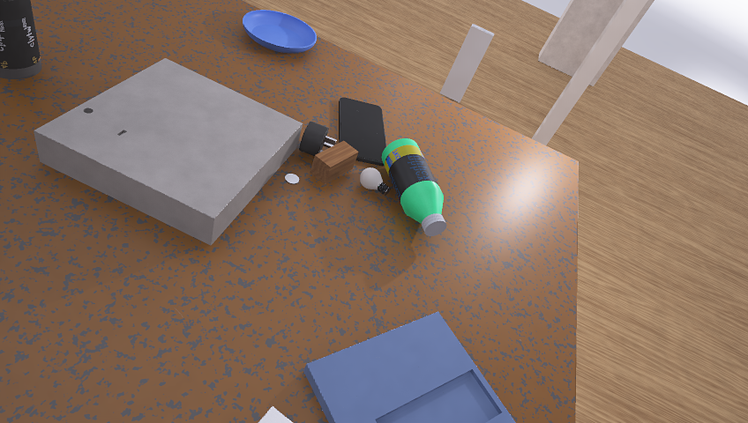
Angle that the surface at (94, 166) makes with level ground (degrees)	90
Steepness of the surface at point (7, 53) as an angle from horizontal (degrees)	90
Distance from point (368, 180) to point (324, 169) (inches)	2.4
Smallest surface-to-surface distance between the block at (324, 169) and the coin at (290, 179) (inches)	0.9
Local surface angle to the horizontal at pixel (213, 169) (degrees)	0
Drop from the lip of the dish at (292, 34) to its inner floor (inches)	0.8
